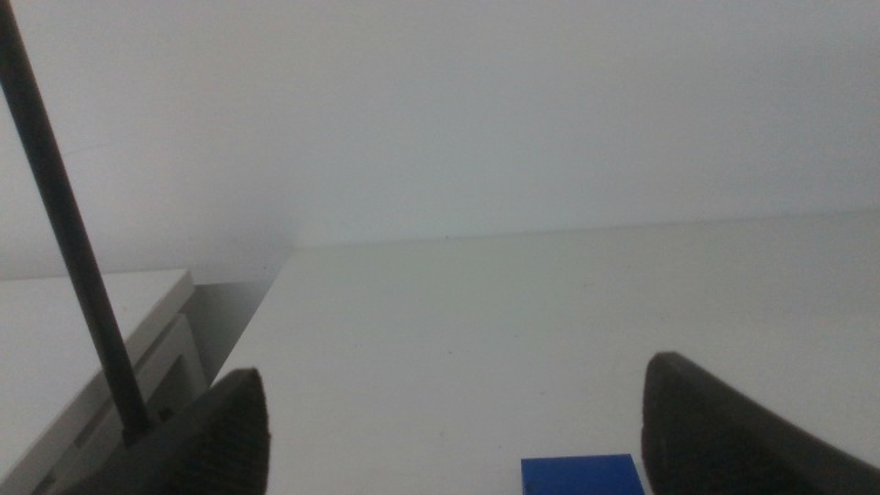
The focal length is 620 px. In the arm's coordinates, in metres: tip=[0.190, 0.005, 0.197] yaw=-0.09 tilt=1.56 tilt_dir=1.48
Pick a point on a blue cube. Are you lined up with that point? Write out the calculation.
Blue cube: pixel (585, 473)
Going straight down, the gripper lands: below the image
Error right in the image ≈ 0.047 m
Error up in the image ≈ 0.115 m
Image right, in the arm's axes = (cos(yaw), sin(yaw)) = (cos(-0.09), sin(-0.09)) = (0.996, -0.090)
Image up, in the arm's axes = (-sin(yaw), cos(yaw)) = (0.090, 0.996)
Move = error right * image right + error up * image up = 0.047 * (0.996, -0.090) + 0.115 * (0.090, 0.996) = (0.057, 0.110) m
Goal = tip + move = (0.190, 0.005) + (0.057, 0.110) = (0.247, 0.115) m
Distance to move = sqrt(0.057^2 + 0.110^2) = 0.124 m
Lined up (within 0.02 m)? 0.124 >= 0.02, so no
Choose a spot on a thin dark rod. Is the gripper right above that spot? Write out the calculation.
Thin dark rod: pixel (69, 235)
Going straight down, the gripper lands: below the image
Error right in the image ≈ -0.245 m
Error up in the image ≈ 0.274 m
Image right, in the arm's axes = (cos(yaw), sin(yaw)) = (cos(-0.09), sin(-0.09)) = (0.996, -0.090)
Image up, in the arm's axes = (-sin(yaw), cos(yaw)) = (0.090, 0.996)
Move = error right * image right + error up * image up = -0.245 * (0.996, -0.090) + 0.274 * (0.090, 0.996) = (-0.219, 0.295) m
Goal = tip + move = (0.190, 0.005) + (-0.219, 0.295) = (-0.029, 0.300) m
Distance to move = sqrt((-0.219)^2 + 0.295^2) = 0.367 m
Lined up (within 0.02 m)? 0.367 >= 0.02, so no
